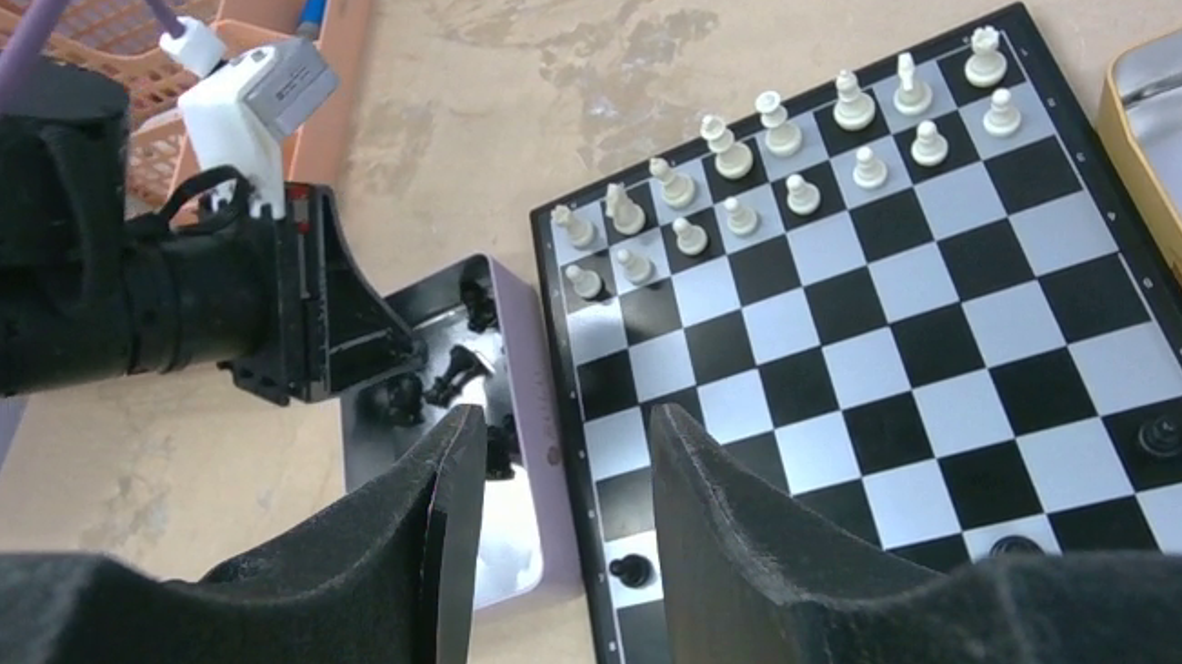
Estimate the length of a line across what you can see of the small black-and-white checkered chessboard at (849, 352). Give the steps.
True size ~ 27.6 cm
Edges: (563, 423), (1167, 275)
Size in the image = sqrt((1167 - 563)**2 + (423 - 275)**2) = 622 px
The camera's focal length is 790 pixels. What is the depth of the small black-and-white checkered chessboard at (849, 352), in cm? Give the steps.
Distance = focal length * true size / size in the image = 790 * 27.6 / 622 = 35.1 cm
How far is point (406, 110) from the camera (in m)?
0.593
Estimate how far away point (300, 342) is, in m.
0.345
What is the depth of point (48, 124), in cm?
24.2
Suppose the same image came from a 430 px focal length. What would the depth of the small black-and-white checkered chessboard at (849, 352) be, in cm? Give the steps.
Distance = focal length * true size / size in the image = 430 * 27.6 / 622 = 19.1 cm
